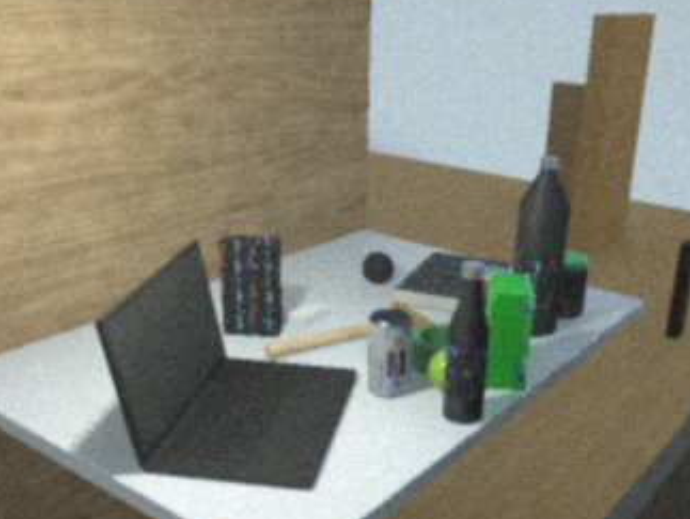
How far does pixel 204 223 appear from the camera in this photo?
64.72 inches

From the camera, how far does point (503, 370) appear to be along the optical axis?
125.0cm

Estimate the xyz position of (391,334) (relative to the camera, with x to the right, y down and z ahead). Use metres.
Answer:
(0.068, 0.110, 1.196)

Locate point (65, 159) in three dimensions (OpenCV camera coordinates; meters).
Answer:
(-0.449, -0.158, 1.383)

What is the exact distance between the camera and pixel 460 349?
112.6cm

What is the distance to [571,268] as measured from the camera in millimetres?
1493

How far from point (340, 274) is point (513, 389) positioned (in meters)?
0.581

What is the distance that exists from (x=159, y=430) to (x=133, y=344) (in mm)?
123

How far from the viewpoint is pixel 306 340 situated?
1.376 meters

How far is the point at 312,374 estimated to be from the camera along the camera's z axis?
127.9 cm

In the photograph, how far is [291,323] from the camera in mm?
1492

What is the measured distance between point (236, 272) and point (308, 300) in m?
0.235

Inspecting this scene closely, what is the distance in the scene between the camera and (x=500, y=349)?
123.9cm

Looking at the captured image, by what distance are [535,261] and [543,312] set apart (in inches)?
3.81

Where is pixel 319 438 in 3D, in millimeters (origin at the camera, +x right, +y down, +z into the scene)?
(-34, 241, 1101)

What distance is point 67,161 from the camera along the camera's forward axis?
138.7 cm
